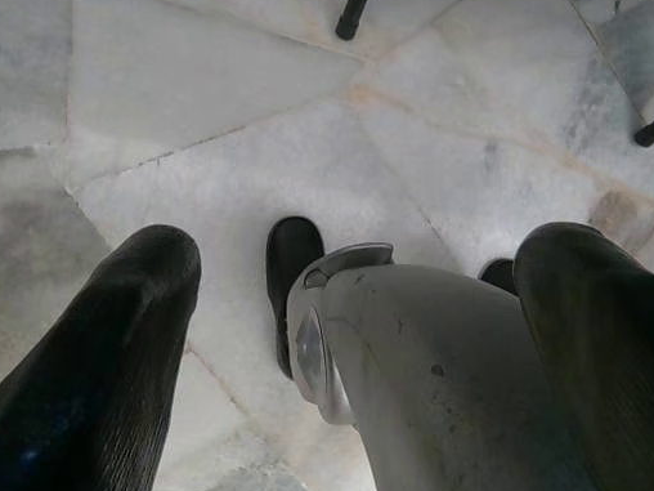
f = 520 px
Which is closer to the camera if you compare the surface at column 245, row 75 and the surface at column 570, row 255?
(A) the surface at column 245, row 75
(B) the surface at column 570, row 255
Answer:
(B) the surface at column 570, row 255
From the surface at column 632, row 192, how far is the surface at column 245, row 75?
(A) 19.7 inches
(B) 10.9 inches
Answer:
(A) 19.7 inches
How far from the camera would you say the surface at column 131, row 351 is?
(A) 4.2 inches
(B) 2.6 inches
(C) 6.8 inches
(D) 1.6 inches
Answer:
(B) 2.6 inches
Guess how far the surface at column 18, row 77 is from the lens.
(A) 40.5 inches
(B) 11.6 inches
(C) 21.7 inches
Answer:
(C) 21.7 inches
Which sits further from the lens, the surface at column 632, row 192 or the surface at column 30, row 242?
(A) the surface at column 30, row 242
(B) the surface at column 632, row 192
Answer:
(B) the surface at column 632, row 192
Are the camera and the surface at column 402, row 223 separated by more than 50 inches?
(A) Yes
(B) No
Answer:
(B) No
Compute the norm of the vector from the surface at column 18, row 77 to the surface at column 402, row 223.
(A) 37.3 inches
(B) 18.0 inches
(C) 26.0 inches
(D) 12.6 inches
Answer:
(B) 18.0 inches
